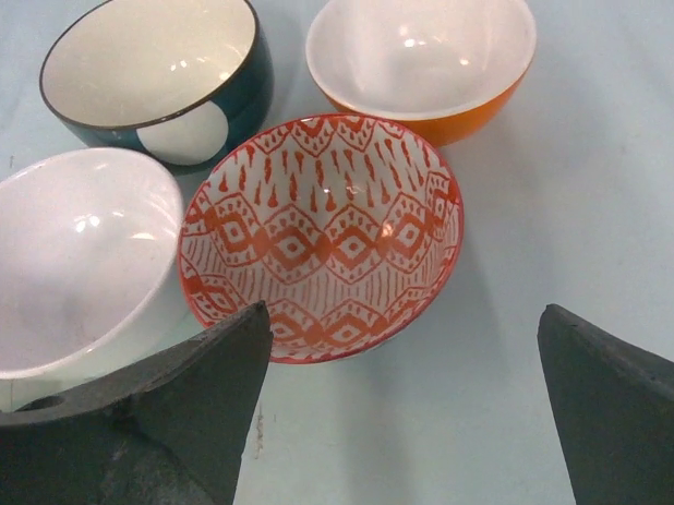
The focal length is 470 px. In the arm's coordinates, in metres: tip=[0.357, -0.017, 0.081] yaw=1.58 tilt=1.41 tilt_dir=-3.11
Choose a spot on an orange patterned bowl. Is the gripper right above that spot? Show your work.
Orange patterned bowl: pixel (324, 224)
Where the gripper would land: (420, 378)
Error right in the picture ≈ -0.045 m
Error up in the picture ≈ 0.072 m
Picture right, in the arm's axes = (cos(yaw), sin(yaw)) = (cos(1.58), sin(1.58)) = (-0.009, 1.000)
Picture up, in the arm's axes = (-sin(yaw), cos(yaw)) = (-1.000, -0.009)
Move = error right · picture right + error up · picture up = -0.045 · (-0.009, 1.000) + 0.072 · (-1.000, -0.009) = (-0.072, -0.046) m
Goal = tip + move = (0.357, -0.017) + (-0.072, -0.046) = (0.285, -0.063) m
Length of the move = √((-0.072)² + (-0.046)²) = 0.085 m
Lined up (within 0.02 m)? 0.085 ≥ 0.02, so no
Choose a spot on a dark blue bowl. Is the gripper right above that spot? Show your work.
Dark blue bowl: pixel (157, 65)
Where the gripper would land: (420, 378)
Error right in the picture ≈ -0.153 m
Error up in the picture ≈ 0.181 m
Picture right, in the arm's axes = (cos(yaw), sin(yaw)) = (cos(1.58), sin(1.58)) = (-0.009, 1.000)
Picture up, in the arm's axes = (-sin(yaw), cos(yaw)) = (-1.000, -0.009)
Move = error right · picture right + error up · picture up = -0.153 · (-0.009, 1.000) + 0.181 · (-1.000, -0.009) = (-0.180, -0.155) m
Goal = tip + move = (0.357, -0.017) + (-0.180, -0.155) = (0.177, -0.172) m
Length of the move = √((-0.180)² + (-0.155)²) = 0.238 m
Lined up (within 0.02 m)? 0.238 ≥ 0.02, so no
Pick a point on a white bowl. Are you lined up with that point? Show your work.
White bowl: pixel (61, 295)
Where the gripper would land: (420, 378)
Error right in the picture ≈ -0.188 m
Error up in the picture ≈ 0.046 m
Picture right, in the arm's axes = (cos(yaw), sin(yaw)) = (cos(1.58), sin(1.58)) = (-0.009, 1.000)
Picture up, in the arm's axes = (-sin(yaw), cos(yaw)) = (-1.000, -0.009)
Move = error right · picture right + error up · picture up = -0.188 · (-0.009, 1.000) + 0.046 · (-1.000, -0.009) = (-0.044, -0.188) m
Goal = tip + move = (0.357, -0.017) + (-0.044, -0.188) = (0.313, -0.205) m
Length of the move = √((-0.044)² + (-0.188)²) = 0.193 m
Lined up (within 0.02 m)? 0.193 ≥ 0.02, so no
